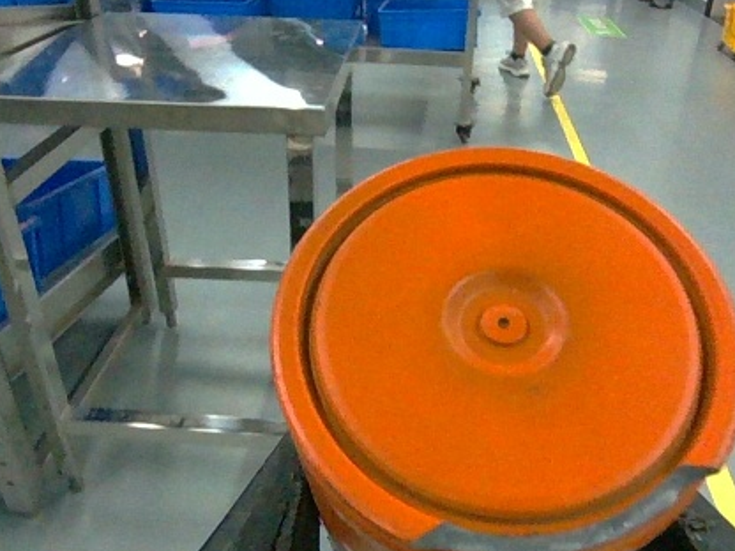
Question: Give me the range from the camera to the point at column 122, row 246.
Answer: Roughly 1719 millimeters.

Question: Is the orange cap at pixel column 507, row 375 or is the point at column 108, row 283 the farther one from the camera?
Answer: The point at column 108, row 283.

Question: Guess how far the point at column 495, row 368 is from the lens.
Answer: Roughly 64 millimeters.

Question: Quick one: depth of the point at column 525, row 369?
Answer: Roughly 64 millimeters.

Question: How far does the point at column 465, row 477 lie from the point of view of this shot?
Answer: Roughly 61 millimeters.

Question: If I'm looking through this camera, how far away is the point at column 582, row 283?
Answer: Roughly 67 millimeters.

